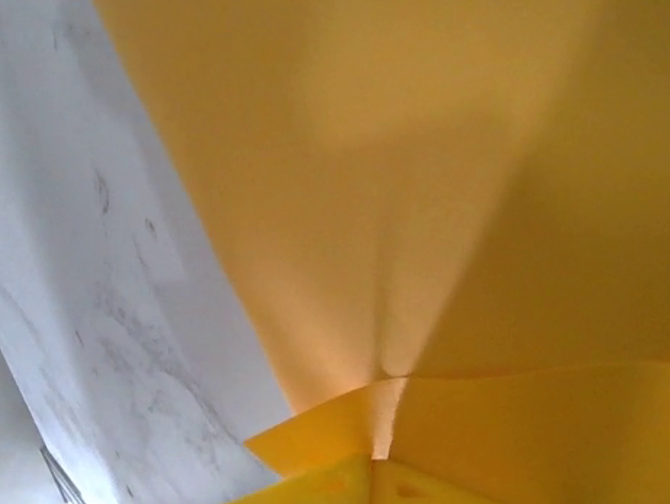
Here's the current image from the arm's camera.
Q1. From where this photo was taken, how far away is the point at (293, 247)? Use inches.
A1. 3.4 in

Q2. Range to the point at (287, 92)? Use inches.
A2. 2.9 in

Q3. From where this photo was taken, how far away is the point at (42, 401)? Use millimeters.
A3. 449 mm

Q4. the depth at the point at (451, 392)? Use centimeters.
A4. 6.9 cm

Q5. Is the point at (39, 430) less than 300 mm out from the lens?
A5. No

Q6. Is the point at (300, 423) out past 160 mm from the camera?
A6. No

